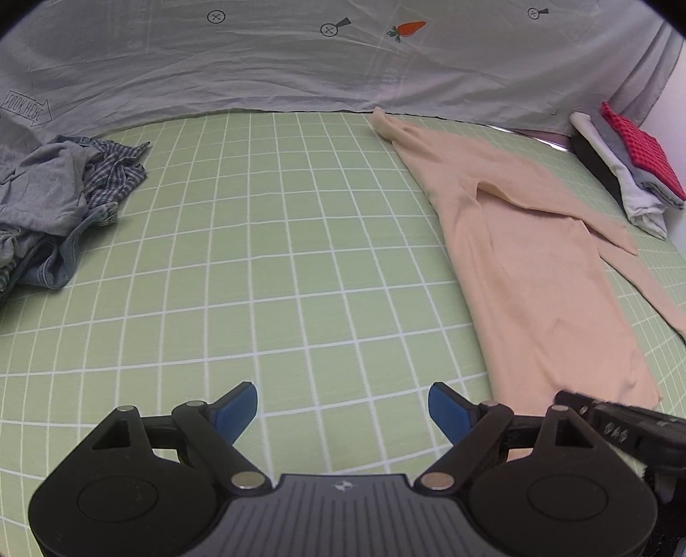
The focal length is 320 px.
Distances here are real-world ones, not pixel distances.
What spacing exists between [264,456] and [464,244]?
26.3 centimetres

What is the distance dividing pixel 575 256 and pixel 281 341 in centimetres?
40.0

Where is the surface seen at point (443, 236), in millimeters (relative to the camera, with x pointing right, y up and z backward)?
(109, 84, -327)

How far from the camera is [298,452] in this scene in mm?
198

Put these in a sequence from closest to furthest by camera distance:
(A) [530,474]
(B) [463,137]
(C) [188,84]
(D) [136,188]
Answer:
1. (A) [530,474]
2. (D) [136,188]
3. (C) [188,84]
4. (B) [463,137]

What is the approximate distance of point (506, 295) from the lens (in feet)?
0.900

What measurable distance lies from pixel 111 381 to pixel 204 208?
0.201m

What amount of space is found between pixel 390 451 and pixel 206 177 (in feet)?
1.155

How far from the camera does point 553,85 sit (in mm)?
470

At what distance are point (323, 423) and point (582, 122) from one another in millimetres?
891

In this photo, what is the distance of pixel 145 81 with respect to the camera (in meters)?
0.368

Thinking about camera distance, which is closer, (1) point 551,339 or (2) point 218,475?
(2) point 218,475

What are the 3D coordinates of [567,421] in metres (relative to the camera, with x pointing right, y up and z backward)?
(0.070, -0.033, -0.077)

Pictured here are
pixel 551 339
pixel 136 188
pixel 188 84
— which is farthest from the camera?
pixel 188 84

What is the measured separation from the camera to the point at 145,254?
0.267 m

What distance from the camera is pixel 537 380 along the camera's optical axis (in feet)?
0.765

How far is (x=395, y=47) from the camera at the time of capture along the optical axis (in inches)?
16.36

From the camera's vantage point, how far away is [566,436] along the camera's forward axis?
0.077m

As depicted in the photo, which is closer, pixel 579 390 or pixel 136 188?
pixel 579 390

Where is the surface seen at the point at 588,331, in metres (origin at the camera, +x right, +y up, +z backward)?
(0.275, -0.018, -0.282)

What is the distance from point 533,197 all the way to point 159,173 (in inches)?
20.56

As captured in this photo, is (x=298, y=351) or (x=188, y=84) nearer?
(x=298, y=351)

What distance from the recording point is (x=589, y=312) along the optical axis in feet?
0.982
